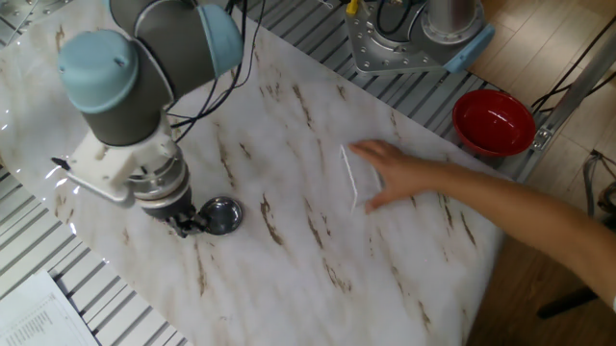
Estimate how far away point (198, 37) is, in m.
0.473
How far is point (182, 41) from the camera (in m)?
0.468
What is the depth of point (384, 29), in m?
0.983
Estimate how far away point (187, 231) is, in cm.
70.1
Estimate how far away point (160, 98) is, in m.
0.472
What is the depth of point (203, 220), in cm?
67.1
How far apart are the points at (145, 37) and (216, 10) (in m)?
0.082
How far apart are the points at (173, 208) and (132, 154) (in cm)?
13.8
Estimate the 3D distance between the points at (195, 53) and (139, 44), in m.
0.058
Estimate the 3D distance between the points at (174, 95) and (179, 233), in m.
0.319
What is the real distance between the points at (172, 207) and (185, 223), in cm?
9.8
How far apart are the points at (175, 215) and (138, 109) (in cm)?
24.3
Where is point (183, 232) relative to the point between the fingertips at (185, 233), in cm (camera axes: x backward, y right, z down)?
2.3, 0.3, -0.5
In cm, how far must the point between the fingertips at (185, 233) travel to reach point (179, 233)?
2.4
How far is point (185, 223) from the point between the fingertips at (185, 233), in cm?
5.4
